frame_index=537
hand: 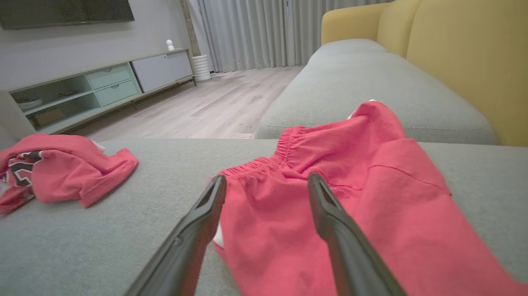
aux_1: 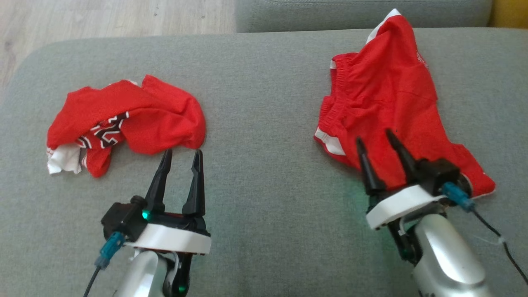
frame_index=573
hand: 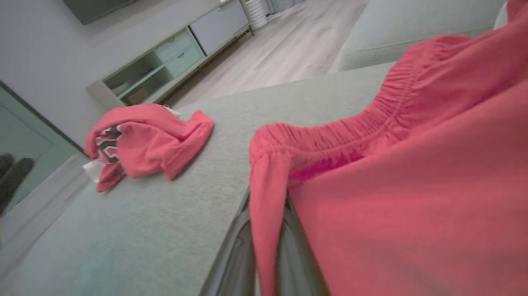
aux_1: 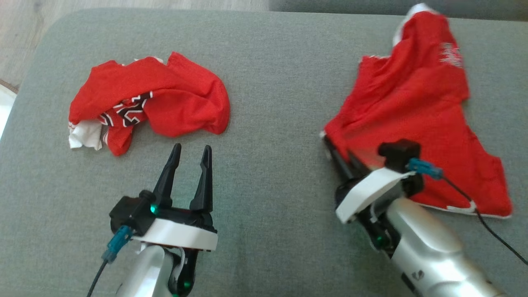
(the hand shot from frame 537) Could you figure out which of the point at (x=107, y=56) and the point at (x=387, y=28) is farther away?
the point at (x=107, y=56)

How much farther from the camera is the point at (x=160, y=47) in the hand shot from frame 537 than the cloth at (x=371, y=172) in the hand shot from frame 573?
2.56 m

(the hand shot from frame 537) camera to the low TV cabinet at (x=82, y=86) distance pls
1.70 m

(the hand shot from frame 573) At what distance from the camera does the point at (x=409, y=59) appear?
0.15 m

